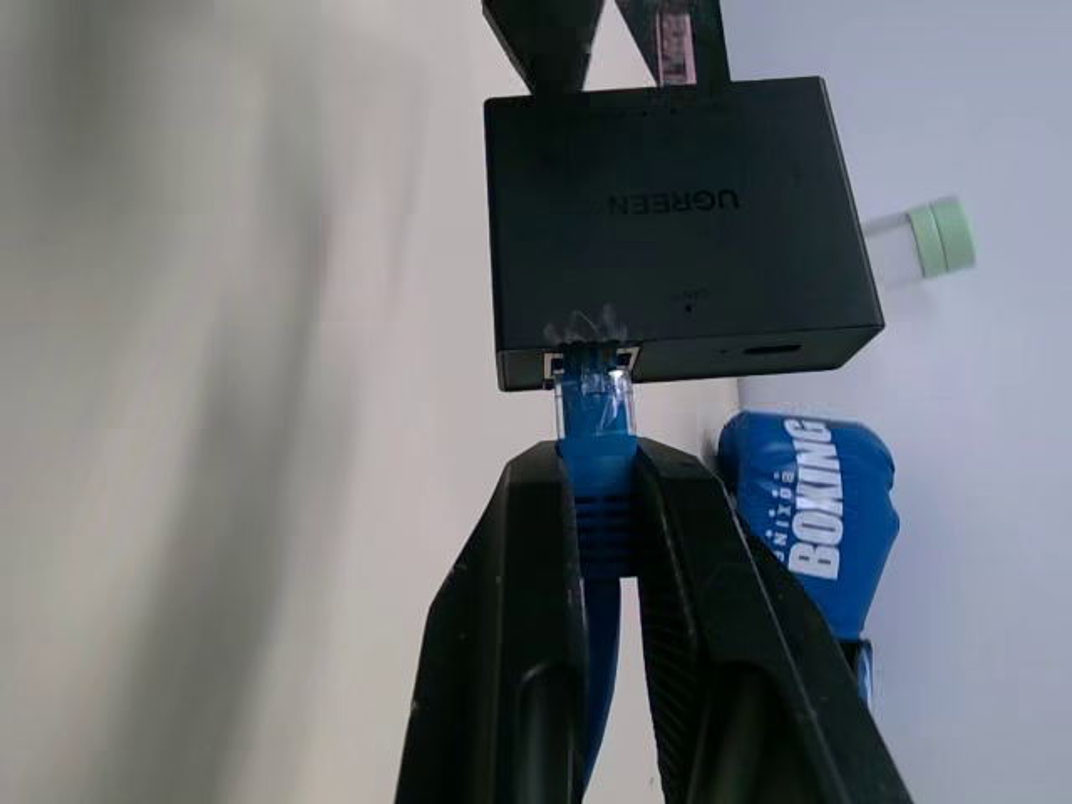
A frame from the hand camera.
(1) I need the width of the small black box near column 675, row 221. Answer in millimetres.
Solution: About 59 millimetres.
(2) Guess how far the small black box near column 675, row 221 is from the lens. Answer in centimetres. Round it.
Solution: Maybe 10 centimetres.
